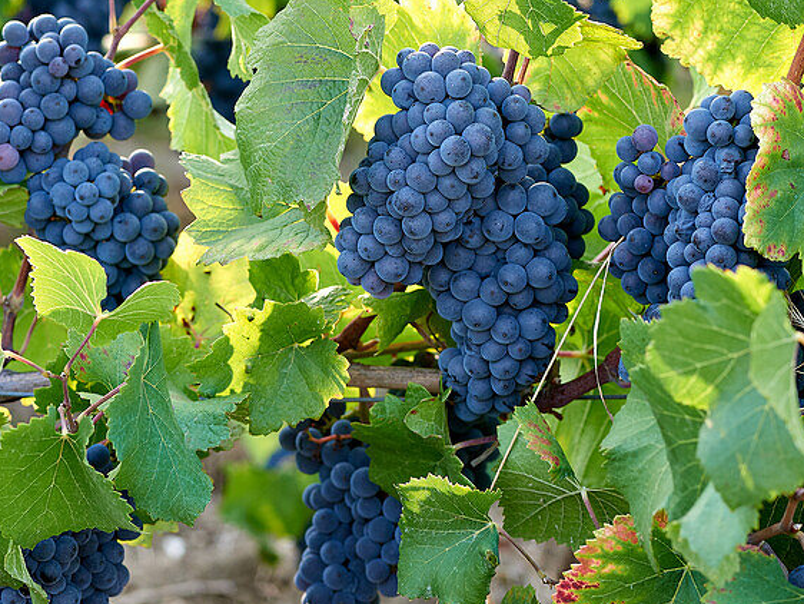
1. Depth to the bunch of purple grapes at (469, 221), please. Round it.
Approx. 36 in
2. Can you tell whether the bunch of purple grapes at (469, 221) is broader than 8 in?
No
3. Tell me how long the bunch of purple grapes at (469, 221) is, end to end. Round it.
Approx. 7 in
